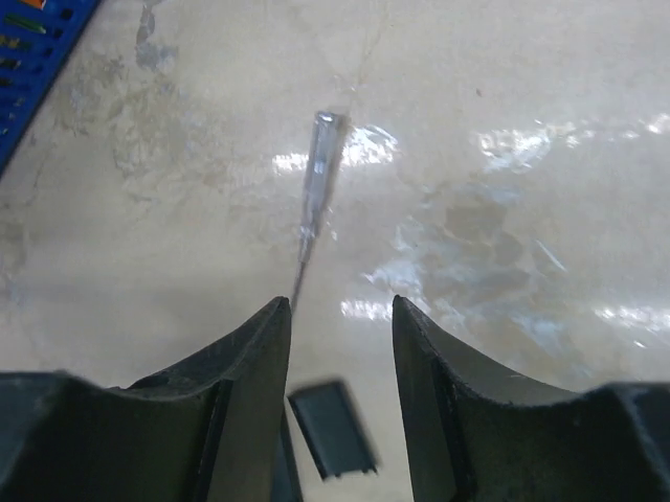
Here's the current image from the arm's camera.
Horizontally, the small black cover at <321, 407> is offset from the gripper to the left.
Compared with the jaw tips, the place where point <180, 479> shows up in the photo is lower.
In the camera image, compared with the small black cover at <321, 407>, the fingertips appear higher.
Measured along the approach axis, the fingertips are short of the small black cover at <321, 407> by 10 millimeters.
